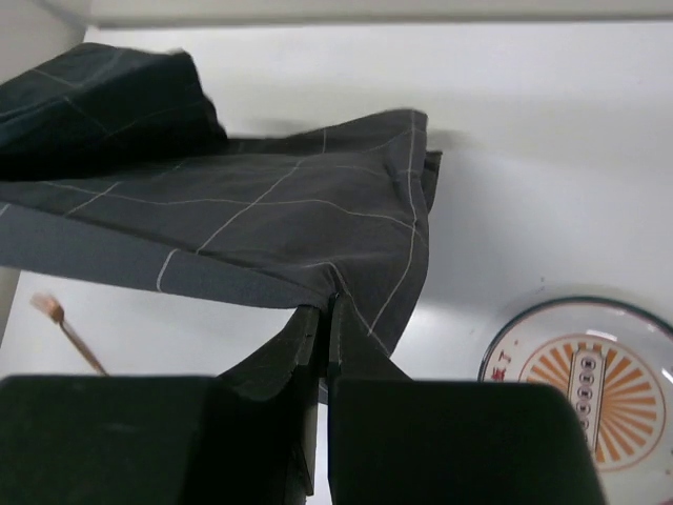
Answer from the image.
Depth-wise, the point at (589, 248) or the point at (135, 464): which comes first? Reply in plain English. Of the point at (589, 248) and the point at (135, 464), nearest the camera position is the point at (135, 464).
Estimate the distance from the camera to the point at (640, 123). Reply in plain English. The depth of the point at (640, 123) is 40.9 cm.
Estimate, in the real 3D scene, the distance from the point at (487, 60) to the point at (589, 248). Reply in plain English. The estimated distance from the point at (589, 248) to the point at (487, 60) is 23.9 cm.
